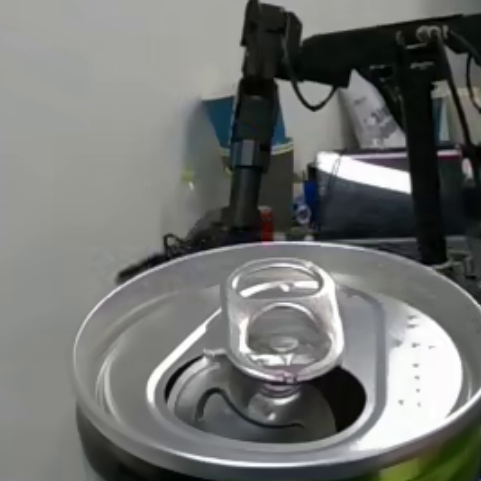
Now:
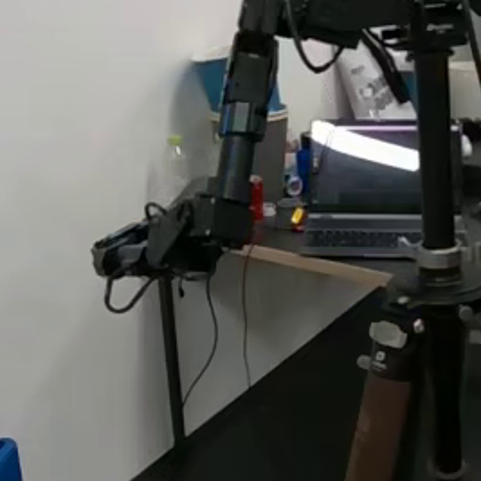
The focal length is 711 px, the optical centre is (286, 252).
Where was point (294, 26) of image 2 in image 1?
[291, 70]
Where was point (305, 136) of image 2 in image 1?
[311, 166]
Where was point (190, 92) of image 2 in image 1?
[200, 130]
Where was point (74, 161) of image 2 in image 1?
[93, 199]
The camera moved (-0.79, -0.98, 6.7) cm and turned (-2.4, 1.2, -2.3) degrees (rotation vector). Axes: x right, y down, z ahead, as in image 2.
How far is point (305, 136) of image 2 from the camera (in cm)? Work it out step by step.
Match in image 1: (311, 166)
Lens distortion: small
Corrected for the turn = (311, 166) rotated by (2.4, -1.2, 2.3) degrees = (300, 136)
Shift in x = 300 - 305 = -5 px, too small to triangulate
Depth by eye ≈ 190.3 cm
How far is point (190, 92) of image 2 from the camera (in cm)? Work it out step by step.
Match in image 1: (200, 130)
Lens distortion: small
Corrected for the turn = (200, 130) rotated by (2.4, -1.2, 2.3) degrees = (190, 95)
Shift in y = 95 - 92 = 3 px, too small to triangulate
Depth by eye ≈ 176.4 cm
